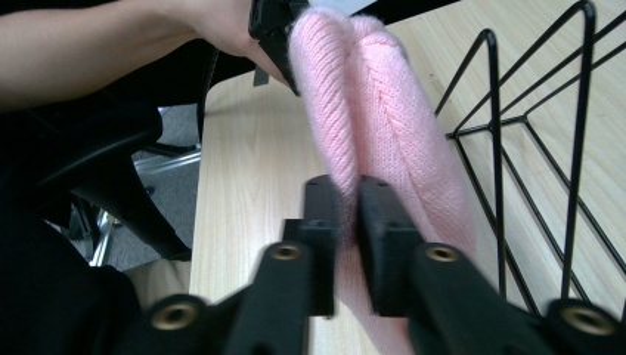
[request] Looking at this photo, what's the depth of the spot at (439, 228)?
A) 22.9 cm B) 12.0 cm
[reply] B
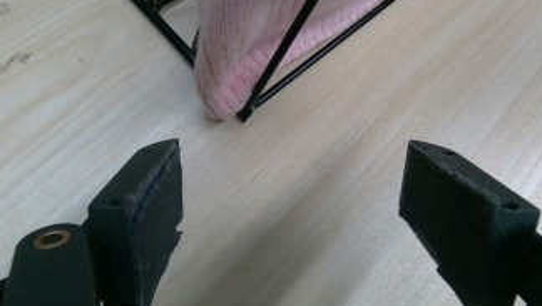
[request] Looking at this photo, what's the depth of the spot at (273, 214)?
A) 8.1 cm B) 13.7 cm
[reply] B
